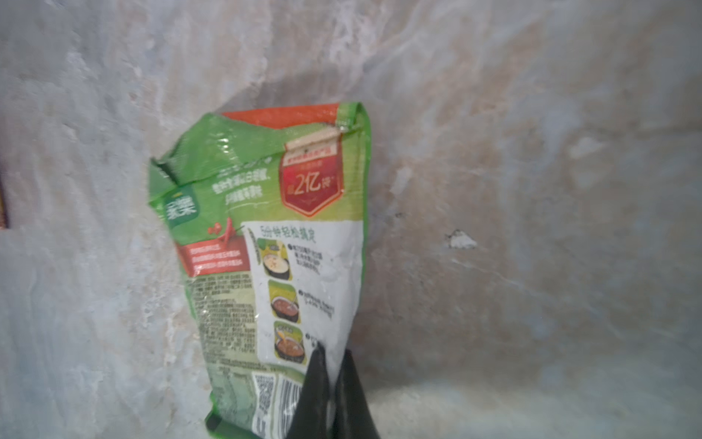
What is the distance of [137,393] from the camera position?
173 mm

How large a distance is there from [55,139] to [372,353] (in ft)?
0.77

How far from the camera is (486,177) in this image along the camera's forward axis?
88 mm

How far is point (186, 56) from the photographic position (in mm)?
113

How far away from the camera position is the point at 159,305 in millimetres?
148

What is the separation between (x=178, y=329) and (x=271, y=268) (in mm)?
98

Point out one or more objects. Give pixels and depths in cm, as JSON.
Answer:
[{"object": "green packet", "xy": [274, 245], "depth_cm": 9.8}]

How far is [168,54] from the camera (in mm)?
116

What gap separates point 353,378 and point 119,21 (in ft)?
0.62

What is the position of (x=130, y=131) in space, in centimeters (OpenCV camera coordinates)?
(-12.4, -4.6, 13.1)

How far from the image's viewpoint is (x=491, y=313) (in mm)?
94

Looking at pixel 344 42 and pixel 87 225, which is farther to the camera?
pixel 87 225

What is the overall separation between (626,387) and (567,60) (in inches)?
3.82

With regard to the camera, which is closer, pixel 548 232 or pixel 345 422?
pixel 345 422

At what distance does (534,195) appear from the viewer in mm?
84

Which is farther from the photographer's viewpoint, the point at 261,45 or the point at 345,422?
the point at 261,45

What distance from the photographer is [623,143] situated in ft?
0.25

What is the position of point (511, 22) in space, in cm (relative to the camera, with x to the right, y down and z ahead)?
(4.8, -5.5, 7.9)
